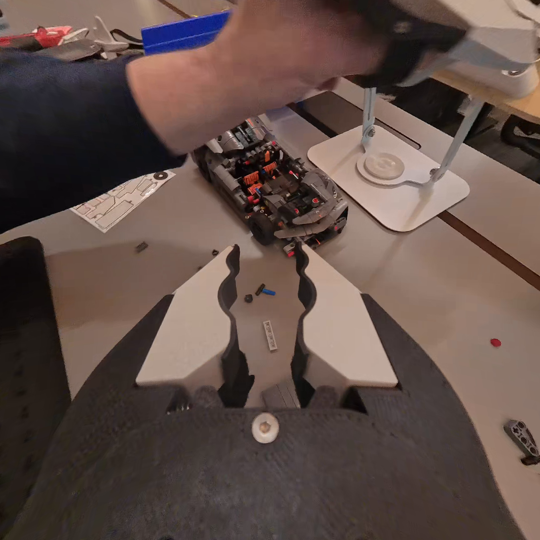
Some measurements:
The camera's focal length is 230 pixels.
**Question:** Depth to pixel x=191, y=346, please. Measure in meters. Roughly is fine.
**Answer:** Close to 0.07 meters.

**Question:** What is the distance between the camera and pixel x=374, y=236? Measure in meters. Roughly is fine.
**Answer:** Roughly 0.32 meters from the viewpoint.

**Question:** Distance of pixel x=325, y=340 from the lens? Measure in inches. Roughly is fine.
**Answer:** 3 inches, roughly.

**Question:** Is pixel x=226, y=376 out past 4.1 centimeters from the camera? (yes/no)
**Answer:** Yes.

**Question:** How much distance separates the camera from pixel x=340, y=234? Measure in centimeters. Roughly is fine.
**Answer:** Somewhere near 32 centimeters.

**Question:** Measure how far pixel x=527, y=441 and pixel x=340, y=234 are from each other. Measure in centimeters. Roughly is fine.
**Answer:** I'd say 26 centimeters.

